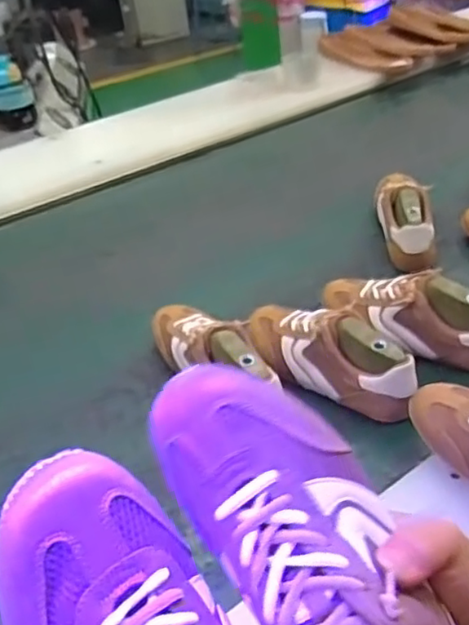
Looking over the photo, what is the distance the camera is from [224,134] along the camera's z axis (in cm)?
132.7

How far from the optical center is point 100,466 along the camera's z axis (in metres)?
0.280

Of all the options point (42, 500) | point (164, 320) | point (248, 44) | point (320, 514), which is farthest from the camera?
point (248, 44)

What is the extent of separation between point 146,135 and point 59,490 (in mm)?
1161

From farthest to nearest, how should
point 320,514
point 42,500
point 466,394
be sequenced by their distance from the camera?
1. point 466,394
2. point 320,514
3. point 42,500

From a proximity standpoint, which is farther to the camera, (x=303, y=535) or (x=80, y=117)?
(x=80, y=117)

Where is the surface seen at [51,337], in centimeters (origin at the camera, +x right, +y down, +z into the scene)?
(-25.7, 3.7, 89.5)

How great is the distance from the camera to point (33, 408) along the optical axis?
0.773 metres

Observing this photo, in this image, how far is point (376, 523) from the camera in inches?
12.00

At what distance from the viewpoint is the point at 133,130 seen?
1364 mm

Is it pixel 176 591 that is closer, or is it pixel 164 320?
pixel 176 591

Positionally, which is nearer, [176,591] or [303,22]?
[176,591]

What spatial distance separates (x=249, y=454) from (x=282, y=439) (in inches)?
0.70

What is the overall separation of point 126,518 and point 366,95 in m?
1.429

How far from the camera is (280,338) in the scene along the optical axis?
0.759 metres

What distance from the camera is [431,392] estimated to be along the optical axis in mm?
571

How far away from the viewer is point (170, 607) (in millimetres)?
268

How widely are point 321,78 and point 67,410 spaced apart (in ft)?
3.498

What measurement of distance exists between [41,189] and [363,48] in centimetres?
99.8

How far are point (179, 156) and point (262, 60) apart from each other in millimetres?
1044

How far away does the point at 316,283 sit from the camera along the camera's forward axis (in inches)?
36.22

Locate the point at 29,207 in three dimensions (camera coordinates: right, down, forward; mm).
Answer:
(-356, -181, 1127)

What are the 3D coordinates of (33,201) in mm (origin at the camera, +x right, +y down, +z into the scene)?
(-353, -192, 1137)
